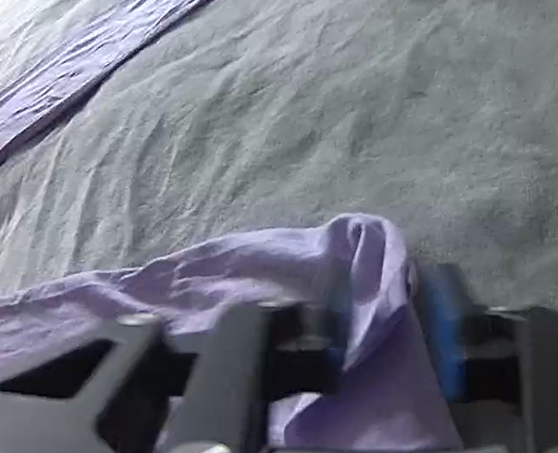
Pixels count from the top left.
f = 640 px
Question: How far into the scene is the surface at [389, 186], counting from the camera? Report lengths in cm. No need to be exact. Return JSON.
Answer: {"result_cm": 22}

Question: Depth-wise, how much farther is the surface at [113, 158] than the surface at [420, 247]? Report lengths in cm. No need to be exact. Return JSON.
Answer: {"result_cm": 13}

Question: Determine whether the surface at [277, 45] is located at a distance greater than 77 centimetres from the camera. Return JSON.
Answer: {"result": false}

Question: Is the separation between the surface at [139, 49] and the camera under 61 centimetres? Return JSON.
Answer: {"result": true}

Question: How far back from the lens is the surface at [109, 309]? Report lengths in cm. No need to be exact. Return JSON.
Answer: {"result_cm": 25}

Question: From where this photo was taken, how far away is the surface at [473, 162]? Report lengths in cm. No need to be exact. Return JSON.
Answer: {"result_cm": 20}

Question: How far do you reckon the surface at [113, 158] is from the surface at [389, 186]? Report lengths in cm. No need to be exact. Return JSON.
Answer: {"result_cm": 17}

